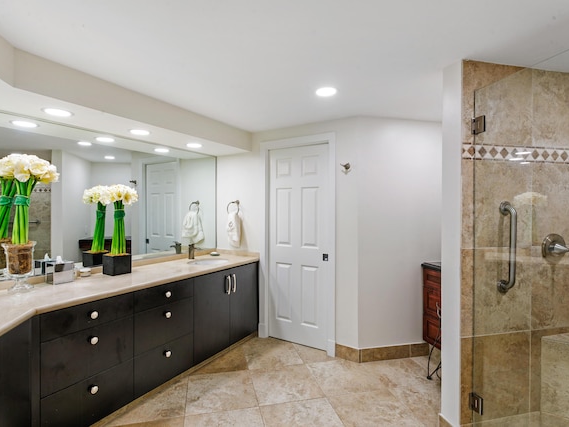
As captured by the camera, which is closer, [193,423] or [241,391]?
[193,423]

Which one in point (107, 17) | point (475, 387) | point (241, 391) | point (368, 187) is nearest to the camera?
point (107, 17)

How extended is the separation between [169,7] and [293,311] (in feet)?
9.11

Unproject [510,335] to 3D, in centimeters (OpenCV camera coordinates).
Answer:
(133, 72, 184)

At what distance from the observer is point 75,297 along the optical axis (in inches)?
69.1

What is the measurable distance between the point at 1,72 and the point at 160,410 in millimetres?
2198

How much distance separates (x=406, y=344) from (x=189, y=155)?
2.94 m

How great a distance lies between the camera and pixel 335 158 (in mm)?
2917

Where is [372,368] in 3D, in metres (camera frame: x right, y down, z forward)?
(0.76, 1.35, 2.69)

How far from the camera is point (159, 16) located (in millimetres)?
1343

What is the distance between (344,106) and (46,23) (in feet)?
6.49

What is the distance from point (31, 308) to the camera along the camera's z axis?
5.10 ft

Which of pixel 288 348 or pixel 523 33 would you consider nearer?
pixel 523 33

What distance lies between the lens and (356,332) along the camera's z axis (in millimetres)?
2807

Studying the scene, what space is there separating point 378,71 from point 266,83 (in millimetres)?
725

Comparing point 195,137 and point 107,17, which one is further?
point 195,137

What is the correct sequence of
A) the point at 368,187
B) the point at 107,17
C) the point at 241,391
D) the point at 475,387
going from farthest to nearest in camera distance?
the point at 368,187 → the point at 241,391 → the point at 475,387 → the point at 107,17

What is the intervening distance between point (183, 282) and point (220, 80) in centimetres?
157

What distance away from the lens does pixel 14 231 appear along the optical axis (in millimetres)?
1853

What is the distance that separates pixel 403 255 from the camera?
2853 millimetres

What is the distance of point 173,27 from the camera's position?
4.68 feet

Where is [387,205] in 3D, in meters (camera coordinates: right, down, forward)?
(0.94, -0.07, 2.83)

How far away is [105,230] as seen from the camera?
2535 mm
